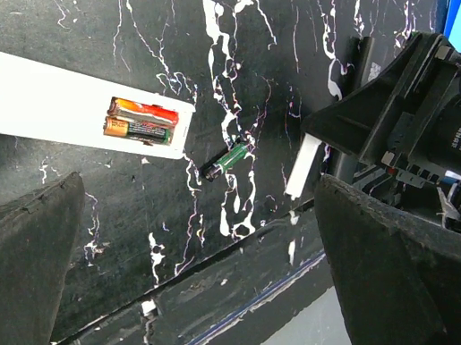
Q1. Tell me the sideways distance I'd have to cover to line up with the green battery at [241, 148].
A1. right by 3.0 cm

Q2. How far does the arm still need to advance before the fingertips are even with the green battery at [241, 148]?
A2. 9.8 cm

